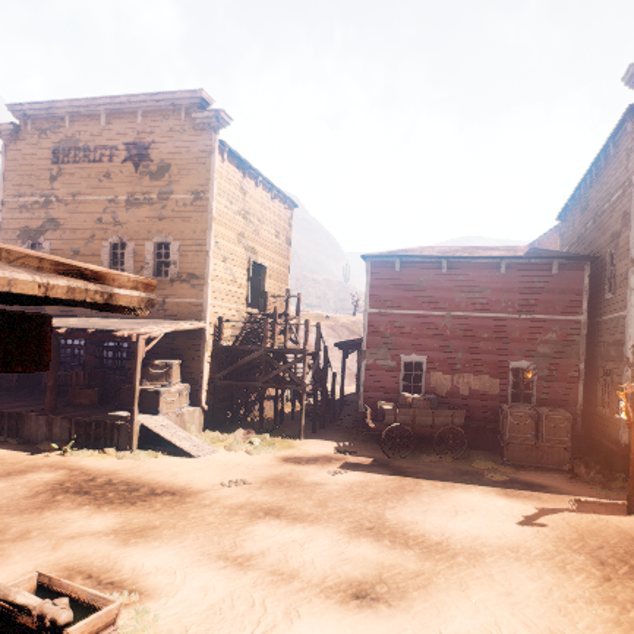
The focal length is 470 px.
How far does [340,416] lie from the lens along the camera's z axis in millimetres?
21023

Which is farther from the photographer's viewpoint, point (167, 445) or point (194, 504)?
point (167, 445)

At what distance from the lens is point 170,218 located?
19.1m

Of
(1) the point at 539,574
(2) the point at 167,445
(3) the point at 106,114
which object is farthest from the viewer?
(3) the point at 106,114

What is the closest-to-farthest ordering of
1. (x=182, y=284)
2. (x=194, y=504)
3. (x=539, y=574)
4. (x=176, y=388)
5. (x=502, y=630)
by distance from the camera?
1. (x=502, y=630)
2. (x=539, y=574)
3. (x=194, y=504)
4. (x=176, y=388)
5. (x=182, y=284)

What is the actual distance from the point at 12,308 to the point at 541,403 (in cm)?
2168

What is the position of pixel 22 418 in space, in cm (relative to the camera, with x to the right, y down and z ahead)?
(-921, 326, 1559)

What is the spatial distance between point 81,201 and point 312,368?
460 inches

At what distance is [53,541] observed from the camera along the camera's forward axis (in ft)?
27.1

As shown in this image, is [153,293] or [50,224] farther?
[50,224]

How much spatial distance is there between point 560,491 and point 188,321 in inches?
535

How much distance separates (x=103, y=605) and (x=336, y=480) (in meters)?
7.37

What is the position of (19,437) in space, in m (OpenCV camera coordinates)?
(-9.31, 3.87, 15.58)

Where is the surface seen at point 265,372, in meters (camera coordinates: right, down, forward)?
(-1.93, 2.23, 18.39)

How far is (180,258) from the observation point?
61.6 ft

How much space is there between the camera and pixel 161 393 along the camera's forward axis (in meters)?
15.9

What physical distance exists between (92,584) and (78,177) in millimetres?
17844

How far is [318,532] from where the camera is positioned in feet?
28.8

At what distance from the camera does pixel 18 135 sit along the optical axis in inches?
853

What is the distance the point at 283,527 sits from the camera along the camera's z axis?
29.5ft

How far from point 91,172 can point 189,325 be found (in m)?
8.28

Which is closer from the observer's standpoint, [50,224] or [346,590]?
[346,590]

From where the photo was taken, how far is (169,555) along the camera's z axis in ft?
25.3
